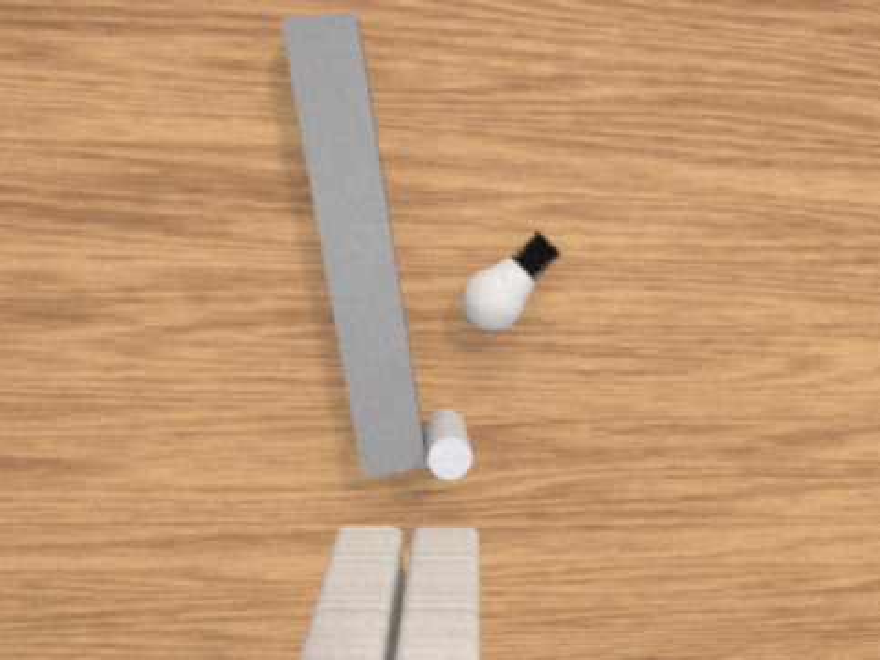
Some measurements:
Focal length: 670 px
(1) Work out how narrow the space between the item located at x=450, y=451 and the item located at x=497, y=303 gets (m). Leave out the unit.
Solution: 0.037
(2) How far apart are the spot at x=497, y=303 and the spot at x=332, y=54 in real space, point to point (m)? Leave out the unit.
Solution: 0.098
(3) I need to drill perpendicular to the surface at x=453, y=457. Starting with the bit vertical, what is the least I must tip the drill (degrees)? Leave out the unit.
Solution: 0
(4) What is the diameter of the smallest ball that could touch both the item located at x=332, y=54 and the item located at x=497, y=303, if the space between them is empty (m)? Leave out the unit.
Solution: 0.022
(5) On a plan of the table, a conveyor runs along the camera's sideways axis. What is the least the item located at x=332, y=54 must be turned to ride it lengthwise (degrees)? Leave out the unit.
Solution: 82
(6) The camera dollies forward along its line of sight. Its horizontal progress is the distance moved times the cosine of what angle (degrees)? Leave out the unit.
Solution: 78
